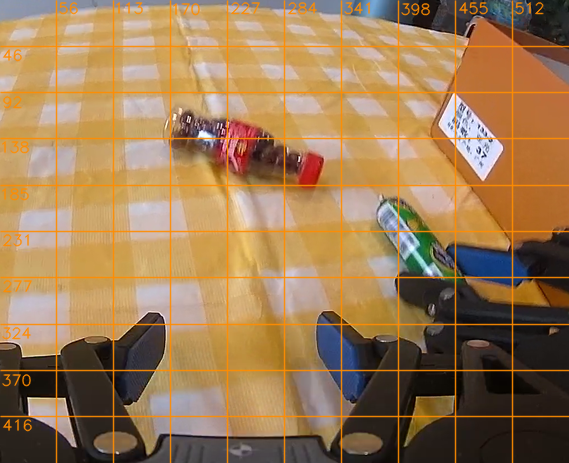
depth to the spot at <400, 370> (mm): 87
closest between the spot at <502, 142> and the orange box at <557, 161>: orange box at <557, 161>
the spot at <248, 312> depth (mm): 192
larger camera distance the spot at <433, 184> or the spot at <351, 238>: spot at <433, 184>
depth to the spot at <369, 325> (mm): 202
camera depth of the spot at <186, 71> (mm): 326
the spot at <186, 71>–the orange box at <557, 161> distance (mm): 290
